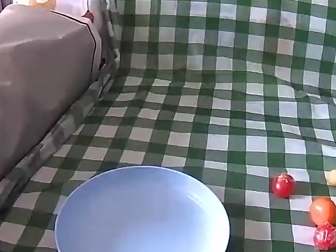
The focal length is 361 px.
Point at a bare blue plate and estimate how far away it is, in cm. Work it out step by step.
Location: (81, 234)
Endpoints: (54, 232), (230, 232)
Span in the image = 230 - 54 = 176 px
True span ≈ 19.7 cm
Distance = focal length · true span / span in the image = 361 · 19.7 / 176 = 40.4 cm
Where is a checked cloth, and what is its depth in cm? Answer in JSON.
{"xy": [293, 47], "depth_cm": 67.4}
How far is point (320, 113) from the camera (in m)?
0.625
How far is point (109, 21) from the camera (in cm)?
66.0
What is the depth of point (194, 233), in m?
0.414
